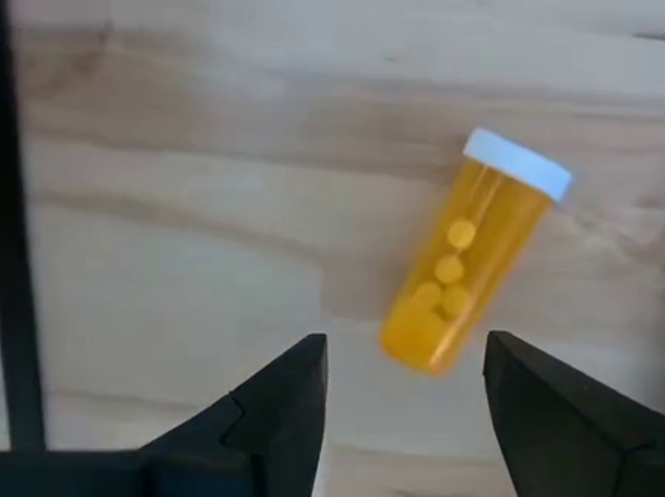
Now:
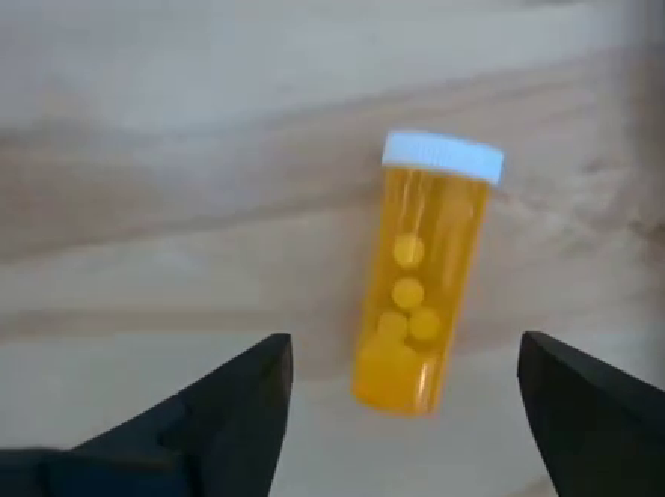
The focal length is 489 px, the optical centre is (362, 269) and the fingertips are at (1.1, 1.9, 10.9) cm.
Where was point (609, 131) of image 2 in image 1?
out of view
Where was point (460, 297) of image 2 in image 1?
[494, 286]
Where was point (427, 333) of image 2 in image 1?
[456, 308]
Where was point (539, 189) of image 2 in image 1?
[592, 210]
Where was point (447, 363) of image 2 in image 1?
[466, 337]
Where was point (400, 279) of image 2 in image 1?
[446, 256]
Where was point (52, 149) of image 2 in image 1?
[172, 59]
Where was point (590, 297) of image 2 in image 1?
[605, 315]
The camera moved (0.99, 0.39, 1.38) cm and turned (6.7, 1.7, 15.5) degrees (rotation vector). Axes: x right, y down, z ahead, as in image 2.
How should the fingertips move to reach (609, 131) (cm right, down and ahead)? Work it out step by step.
In image 1: out of view, so can't triangulate
Estimated depth ≈ 12.4 cm
Right of the camera = (x − centre x) × depth / focal length = (609 − 362) × 12.4 / 489 = 6.3 cm
Down from the camera = (y − centre y) × depth / focal length = (131 − 269) × 12.4 / 489 = -3.5 cm
From the fingertips = (right, down, depth) − fingertips = (6.3, -3.5, 12.4) − (1.1, 1.9, 10.9) = (5.2, -5.4, 1.5) cm
Between the fingers? no
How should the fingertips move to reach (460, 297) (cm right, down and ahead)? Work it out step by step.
In image 1: (494, 286)
Lens distortion: small
Corrected for the turn = (494, 286) rotated by (-6.7, -1.7, -15.5) degrees = (487, 309)
Disparity in x = 487 − 460 = 27 px
Pixels from centre = 487 − 362 = 125 px
Depth = (focal length × move right − pixels from centre × move ahead) / disparity = (489 × 0.99 − 125 × 1.38) / 27 = (484.11 − 172.5) / 27 = 311.61 / 27 = 11.5 cm
Right of the camera = (x − centre x) × depth / focal length = (460 − 362) × 11.5 / 489 = 2.3 cm
Down from the camera = (y − centre y) × depth / focal length = (297 − 269) × 11.5 / 489 = 0.7 cm
From the fingertips = (right, down, depth) − fingertips = (2.3, 0.7, 11.5) − (1.1, 1.9, 10.9) = (1.2, -1.2, 0.6) cm
Between the fingers? maybe
